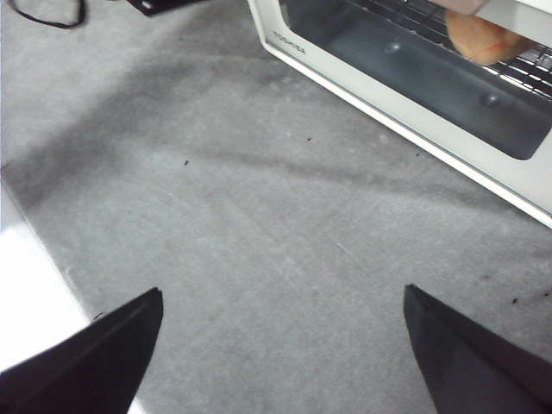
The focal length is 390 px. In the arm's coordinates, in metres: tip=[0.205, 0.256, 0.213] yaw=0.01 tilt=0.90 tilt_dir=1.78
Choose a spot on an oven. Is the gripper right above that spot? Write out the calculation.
Oven: pixel (414, 86)
Going straight down, the gripper lands at: (343, 369)
Offset right in the picture ≈ 0.082 m
Offset up in the picture ≈ 0.233 m
Picture right, in the arm's axes = (cos(yaw), sin(yaw)) = (cos(0.01), sin(0.01)) = (1.000, 0.010)
Picture up, in the arm's axes = (-sin(yaw), cos(yaw)) = (-0.010, 1.000)
Move = offset right · picture right + offset up · picture up = 0.082 · (1.000, 0.010) + 0.233 · (-0.010, 1.000) = (0.080, 0.234) m
New position = tip + move = (0.205, 0.256) + (0.080, 0.234) = (0.285, 0.490) m
Distance to move = √(0.080² + 0.234²) = 0.247 m
Lined up (within 0.02 m)? 0.247 ≥ 0.02, so no
